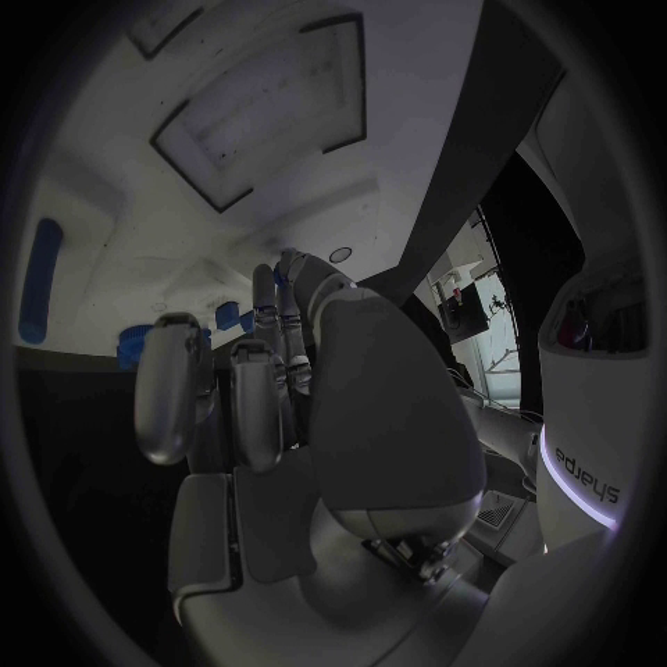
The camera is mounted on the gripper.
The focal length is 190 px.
**Tell me the distance from the viewpoint to the surface at column 457, row 311. Answer in millimetres.**
1535

**how far the surface at column 204, row 263 from the board at column 167, row 236
Answer in millimetres.**
35

**is the board at column 167, row 236 further away than 60 mm from cam
True or false?**
True

**Need the camera-distance difference: the surface at column 463, row 293 minus the surface at column 204, row 263. Answer in millimetres.**
1315

**how far away is the surface at column 246, row 175 from the camera in this shot
Answer in millimetres.**
59

**What's the camera's distance to the surface at column 378, row 186, in millimetres?**
107

